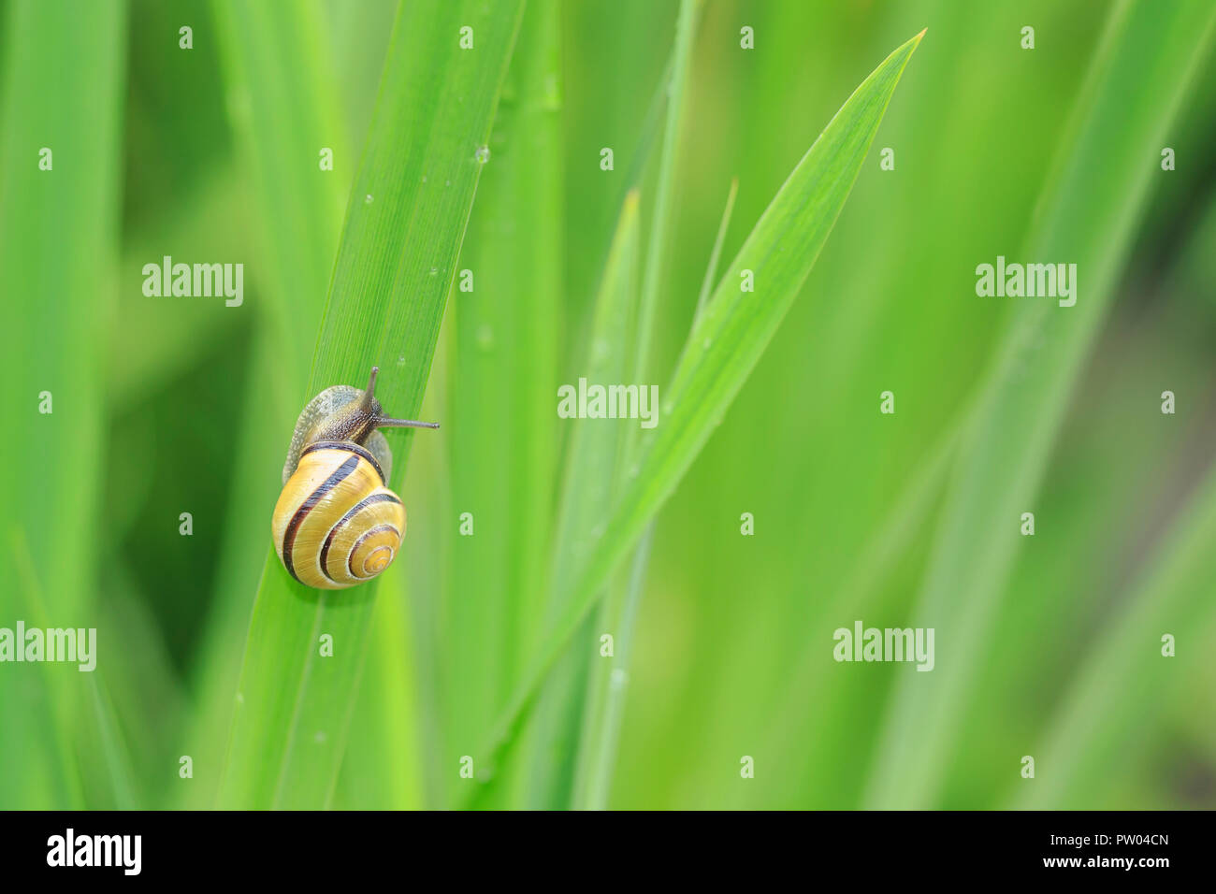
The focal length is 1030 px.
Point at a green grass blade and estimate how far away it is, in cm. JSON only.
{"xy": [730, 343], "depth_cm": 14.3}
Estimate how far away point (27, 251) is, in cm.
17.8
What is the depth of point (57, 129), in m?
0.17
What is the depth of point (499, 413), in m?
0.17
